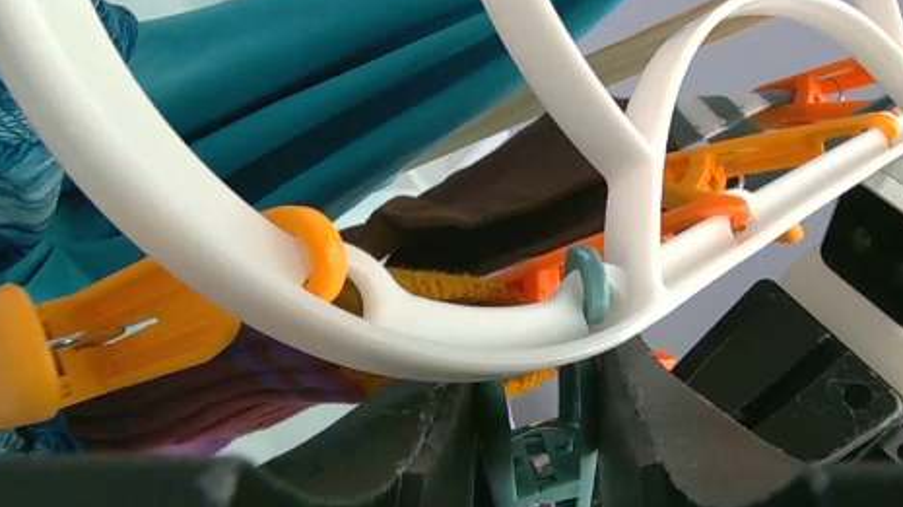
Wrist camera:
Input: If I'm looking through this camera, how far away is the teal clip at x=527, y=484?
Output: 5.1 inches
